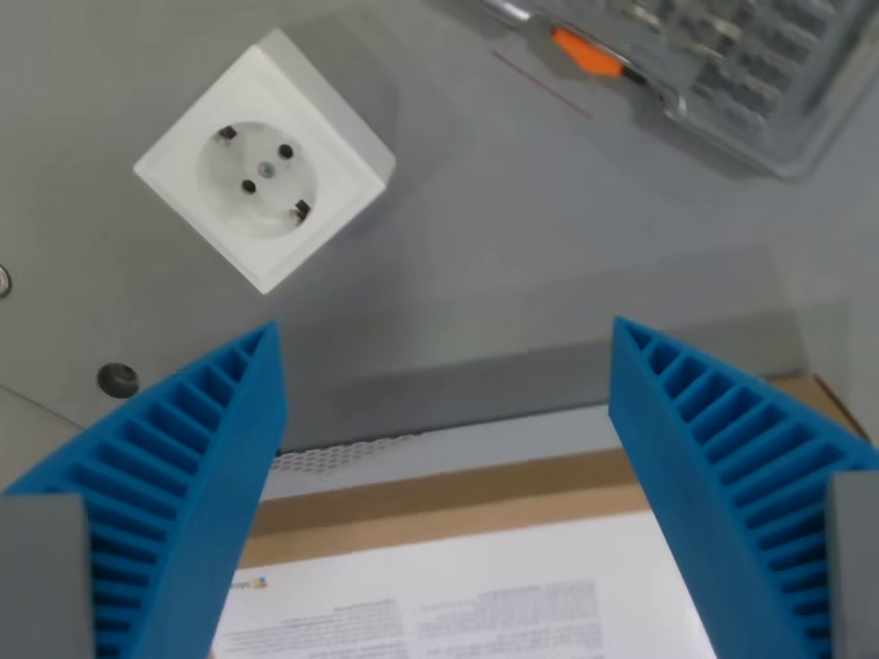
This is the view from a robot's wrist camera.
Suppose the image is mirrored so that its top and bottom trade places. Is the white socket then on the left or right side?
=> left
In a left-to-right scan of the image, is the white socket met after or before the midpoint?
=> before
